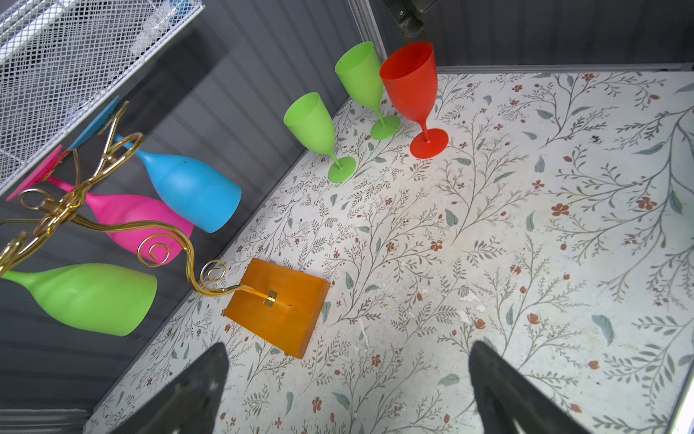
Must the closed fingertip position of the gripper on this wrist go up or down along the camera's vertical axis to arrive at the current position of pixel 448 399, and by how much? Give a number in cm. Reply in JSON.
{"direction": "down", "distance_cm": 14.8}

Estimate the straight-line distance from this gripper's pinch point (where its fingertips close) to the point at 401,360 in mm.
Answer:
273

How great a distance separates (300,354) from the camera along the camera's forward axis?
0.38 meters

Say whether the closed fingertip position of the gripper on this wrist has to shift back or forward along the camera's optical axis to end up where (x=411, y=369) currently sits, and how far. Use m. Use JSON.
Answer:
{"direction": "forward", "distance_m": 0.218}

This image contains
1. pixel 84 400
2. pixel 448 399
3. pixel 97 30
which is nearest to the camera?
pixel 448 399

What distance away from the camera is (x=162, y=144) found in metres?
0.51

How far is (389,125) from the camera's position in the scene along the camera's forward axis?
577mm

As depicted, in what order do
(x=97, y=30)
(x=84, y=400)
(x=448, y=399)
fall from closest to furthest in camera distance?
(x=448, y=399), (x=97, y=30), (x=84, y=400)

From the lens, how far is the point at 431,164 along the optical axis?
46.5 centimetres

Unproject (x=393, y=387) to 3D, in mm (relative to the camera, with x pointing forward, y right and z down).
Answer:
(313, 60, 206)

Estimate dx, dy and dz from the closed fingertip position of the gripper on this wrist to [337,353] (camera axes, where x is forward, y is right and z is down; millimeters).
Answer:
(274, -15, 144)

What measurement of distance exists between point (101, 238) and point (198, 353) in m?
0.30

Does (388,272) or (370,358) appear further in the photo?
(388,272)

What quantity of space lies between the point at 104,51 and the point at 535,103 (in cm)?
69.1

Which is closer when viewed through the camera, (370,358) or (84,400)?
(370,358)

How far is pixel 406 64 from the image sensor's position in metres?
0.41

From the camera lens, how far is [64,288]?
283mm

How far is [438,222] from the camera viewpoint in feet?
1.31

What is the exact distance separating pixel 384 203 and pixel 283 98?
401 millimetres

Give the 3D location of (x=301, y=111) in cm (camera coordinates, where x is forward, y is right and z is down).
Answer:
(49.7, -9.2, -20.1)

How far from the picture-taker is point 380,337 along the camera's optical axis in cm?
35.1

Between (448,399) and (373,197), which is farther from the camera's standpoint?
(373,197)

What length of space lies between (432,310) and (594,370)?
161mm

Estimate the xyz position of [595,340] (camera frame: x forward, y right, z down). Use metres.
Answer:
(0.250, 0.257, 0.119)

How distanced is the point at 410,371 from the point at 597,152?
0.38 metres

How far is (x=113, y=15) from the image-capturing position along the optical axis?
360 millimetres

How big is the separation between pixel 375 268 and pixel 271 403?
0.827ft
